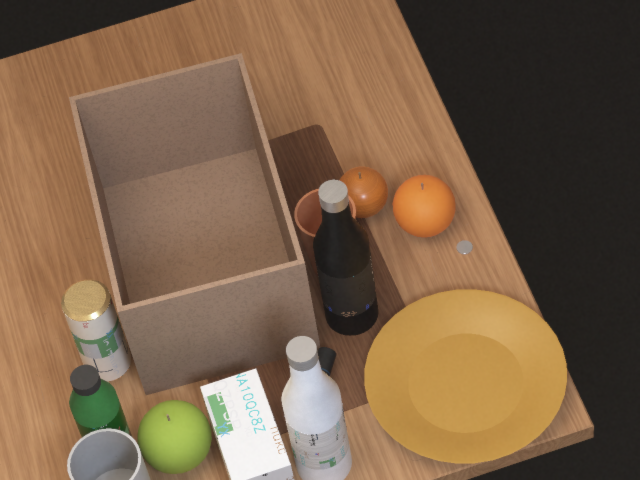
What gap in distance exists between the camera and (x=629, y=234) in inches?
125.35

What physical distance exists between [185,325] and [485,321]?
13.27 inches

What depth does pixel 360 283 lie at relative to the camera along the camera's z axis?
2.09 metres

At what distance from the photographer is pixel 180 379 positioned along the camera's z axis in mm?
2142

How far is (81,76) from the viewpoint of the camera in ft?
7.96

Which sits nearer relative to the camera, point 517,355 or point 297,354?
point 297,354

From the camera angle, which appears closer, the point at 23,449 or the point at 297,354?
the point at 297,354

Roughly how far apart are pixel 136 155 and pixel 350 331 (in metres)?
0.34

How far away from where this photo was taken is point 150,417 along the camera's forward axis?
2.06m

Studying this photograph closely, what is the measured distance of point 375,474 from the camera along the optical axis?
2068 mm

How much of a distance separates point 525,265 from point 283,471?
123.5 cm

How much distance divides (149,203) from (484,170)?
110.1 cm

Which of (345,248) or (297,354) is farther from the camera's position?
(345,248)

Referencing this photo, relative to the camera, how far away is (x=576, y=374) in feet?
9.98

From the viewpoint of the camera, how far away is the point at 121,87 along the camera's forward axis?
2.19 m

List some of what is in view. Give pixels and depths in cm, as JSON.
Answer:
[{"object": "plate", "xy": [465, 376], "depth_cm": 212.0}]

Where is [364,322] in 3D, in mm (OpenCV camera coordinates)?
(49, 91, 2154)

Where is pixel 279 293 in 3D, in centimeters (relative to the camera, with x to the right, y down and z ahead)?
(-4.3, 5.6, 205.7)
